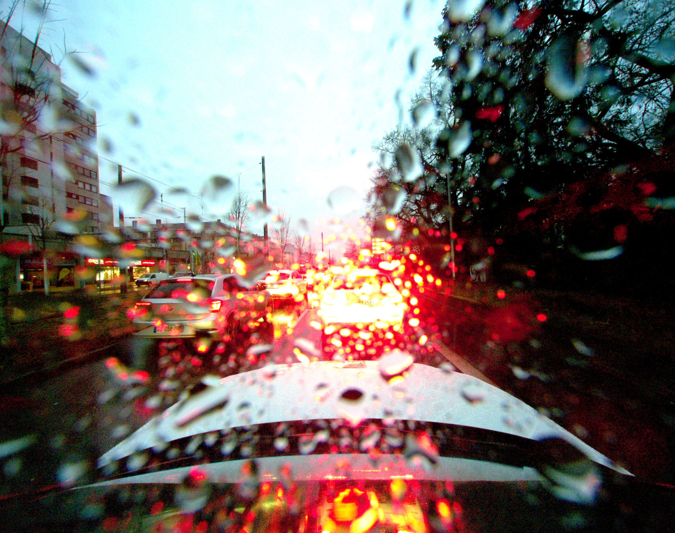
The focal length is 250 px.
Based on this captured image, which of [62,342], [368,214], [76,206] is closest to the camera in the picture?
[62,342]

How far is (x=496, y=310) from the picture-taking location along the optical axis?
7.63 m

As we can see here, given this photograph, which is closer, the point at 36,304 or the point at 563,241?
the point at 563,241

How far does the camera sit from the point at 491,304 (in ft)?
25.9

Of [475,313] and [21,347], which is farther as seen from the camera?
[475,313]

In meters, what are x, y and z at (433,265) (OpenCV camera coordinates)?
(6.34, 0.06, 17.51)

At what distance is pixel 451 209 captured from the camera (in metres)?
14.3

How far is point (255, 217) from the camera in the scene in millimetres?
14680

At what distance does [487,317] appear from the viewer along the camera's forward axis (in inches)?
266

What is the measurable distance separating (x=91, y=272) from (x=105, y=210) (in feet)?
87.3

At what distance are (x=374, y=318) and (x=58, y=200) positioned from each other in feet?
201

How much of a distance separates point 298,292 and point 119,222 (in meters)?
17.8

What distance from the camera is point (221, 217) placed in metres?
14.3

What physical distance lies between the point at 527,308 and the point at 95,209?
71.0m

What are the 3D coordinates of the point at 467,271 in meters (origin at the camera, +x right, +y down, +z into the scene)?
(6.77, 0.32, 13.68)

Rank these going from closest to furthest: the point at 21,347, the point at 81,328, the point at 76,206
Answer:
the point at 21,347
the point at 81,328
the point at 76,206

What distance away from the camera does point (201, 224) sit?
3106cm

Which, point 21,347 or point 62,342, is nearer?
point 21,347

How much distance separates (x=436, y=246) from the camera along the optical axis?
15.4m

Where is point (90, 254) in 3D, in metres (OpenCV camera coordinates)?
(-36.33, -1.43, 36.40)

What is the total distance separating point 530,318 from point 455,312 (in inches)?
87.3

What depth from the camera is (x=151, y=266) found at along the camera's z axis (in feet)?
166

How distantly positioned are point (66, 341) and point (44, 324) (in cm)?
337
